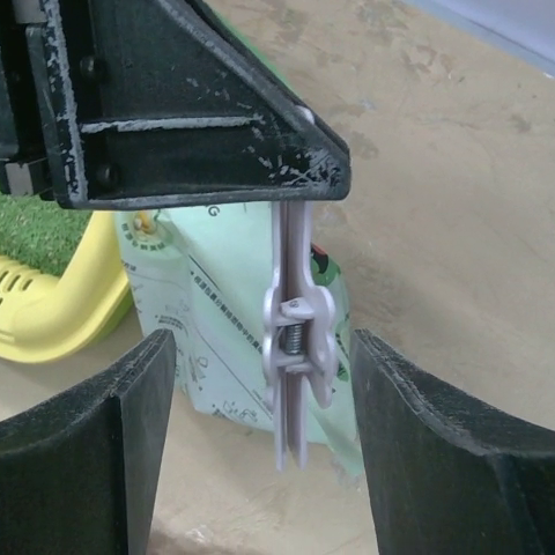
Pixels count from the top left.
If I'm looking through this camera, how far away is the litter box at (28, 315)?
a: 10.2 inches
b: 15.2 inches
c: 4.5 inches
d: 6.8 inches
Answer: b: 15.2 inches
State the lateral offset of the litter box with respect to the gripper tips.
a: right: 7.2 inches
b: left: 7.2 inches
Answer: b: left: 7.2 inches
